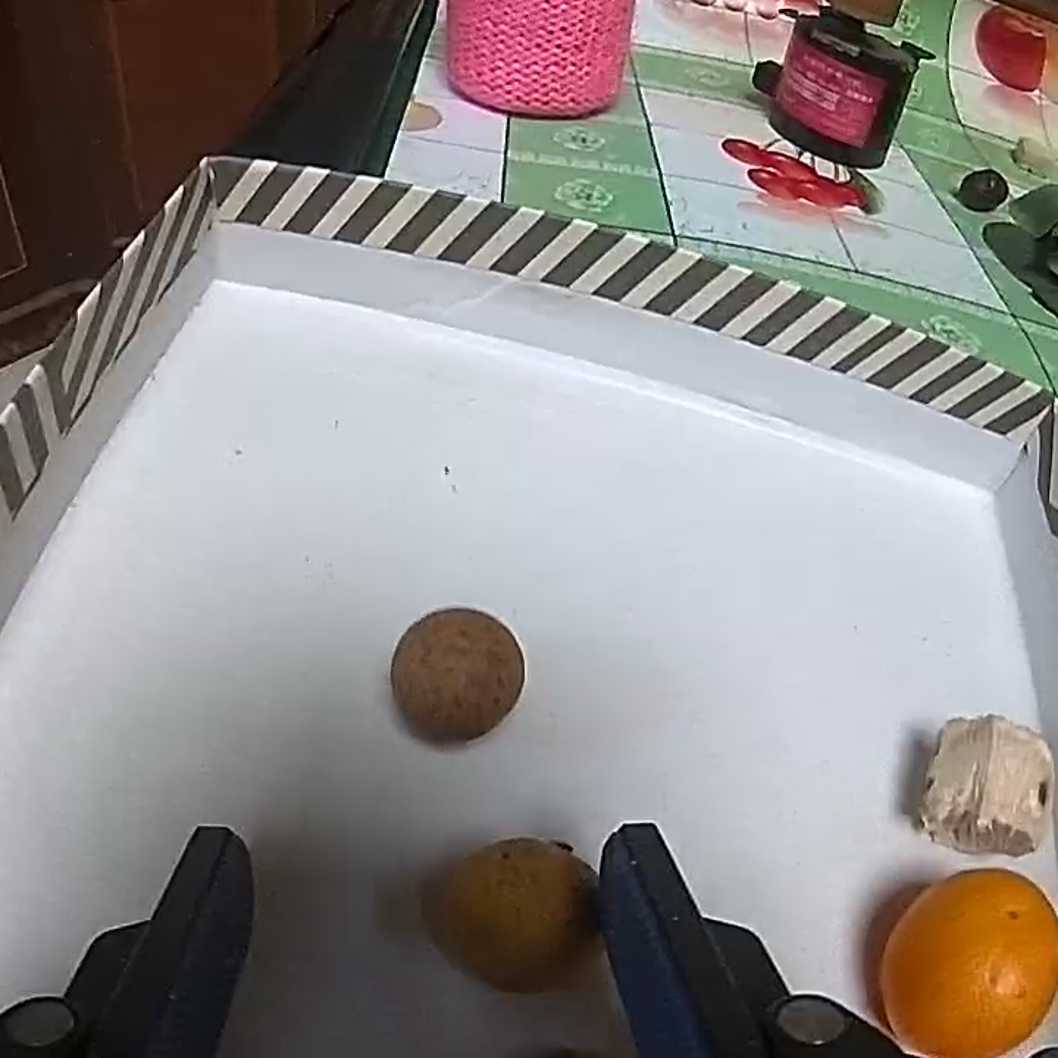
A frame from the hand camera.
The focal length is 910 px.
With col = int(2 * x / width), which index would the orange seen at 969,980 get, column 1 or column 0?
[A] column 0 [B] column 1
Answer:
B
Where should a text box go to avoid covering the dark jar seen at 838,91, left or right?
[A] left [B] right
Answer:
A
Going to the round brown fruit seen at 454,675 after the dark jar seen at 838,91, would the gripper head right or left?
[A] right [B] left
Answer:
B
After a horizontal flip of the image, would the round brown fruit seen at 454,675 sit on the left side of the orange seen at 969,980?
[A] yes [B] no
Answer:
B
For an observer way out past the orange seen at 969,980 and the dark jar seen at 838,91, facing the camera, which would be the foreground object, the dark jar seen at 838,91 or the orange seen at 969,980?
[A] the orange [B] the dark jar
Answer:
B
